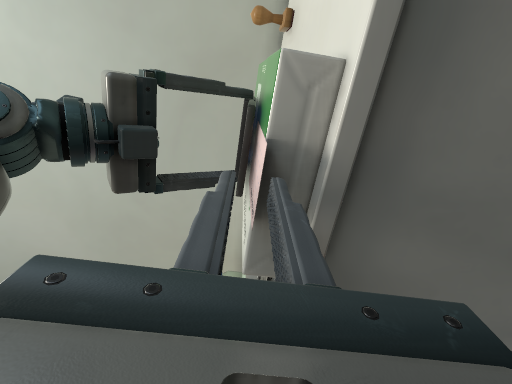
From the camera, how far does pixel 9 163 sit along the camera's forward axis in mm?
238

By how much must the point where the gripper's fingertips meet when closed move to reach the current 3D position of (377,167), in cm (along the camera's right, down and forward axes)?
(10.8, -1.8, 2.1)

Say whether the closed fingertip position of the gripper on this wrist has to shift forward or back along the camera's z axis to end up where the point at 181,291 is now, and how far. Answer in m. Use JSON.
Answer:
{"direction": "back", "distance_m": 0.139}

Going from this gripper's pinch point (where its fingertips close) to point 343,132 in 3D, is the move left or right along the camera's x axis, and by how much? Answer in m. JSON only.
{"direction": "right", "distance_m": 0.070}

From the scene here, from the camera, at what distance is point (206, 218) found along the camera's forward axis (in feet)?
0.42

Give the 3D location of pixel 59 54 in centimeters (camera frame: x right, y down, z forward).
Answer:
(-44.4, -31.1, 60.1)

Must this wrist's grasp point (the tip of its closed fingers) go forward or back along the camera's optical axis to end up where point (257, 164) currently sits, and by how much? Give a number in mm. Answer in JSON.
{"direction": "forward", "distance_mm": 43}

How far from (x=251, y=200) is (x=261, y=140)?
0.201ft

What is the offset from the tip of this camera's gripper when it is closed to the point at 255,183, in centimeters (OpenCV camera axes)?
(0.3, -0.5, 3.9)

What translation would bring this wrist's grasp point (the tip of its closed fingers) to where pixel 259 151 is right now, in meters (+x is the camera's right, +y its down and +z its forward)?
(0.006, -0.035, 0.039)

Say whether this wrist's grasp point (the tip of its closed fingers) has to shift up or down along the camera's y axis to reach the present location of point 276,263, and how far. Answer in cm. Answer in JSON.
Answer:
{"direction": "down", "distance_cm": 3.8}

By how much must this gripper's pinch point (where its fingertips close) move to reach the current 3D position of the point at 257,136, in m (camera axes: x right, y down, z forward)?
(0.005, -0.058, 0.084)

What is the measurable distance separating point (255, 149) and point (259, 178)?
87 millimetres

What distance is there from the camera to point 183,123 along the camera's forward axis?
67.3 cm

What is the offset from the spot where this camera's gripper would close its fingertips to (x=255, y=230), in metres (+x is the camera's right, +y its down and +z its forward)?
(0.003, 0.040, 0.046)

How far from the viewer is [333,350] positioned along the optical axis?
0.201ft

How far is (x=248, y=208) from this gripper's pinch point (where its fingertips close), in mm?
92

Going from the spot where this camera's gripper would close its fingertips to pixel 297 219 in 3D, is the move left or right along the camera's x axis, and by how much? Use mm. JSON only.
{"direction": "right", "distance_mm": 25}

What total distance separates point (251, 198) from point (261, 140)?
61mm

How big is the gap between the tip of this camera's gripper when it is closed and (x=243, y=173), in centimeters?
10.8
